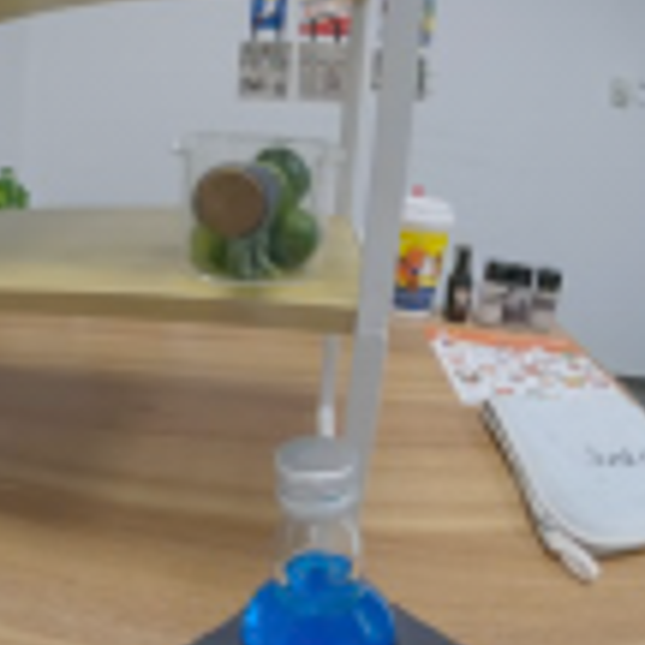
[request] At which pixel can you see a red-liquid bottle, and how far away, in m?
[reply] not in this picture
[request] What distance separates the two-level wooden shelf at pixel [86, 259] from the camera? Use m.
[reply] 0.216 metres
[request] Is the separation between point [600, 50] and the camera under 0.9 metres?
[reply] no
[request] Distance of point [606, 409] from camera < 0.6 metres?
[reply] yes
[request] Which sits further from the lens, point [486, 128] or the wooden table at pixel [116, 474]?
[reply] point [486, 128]
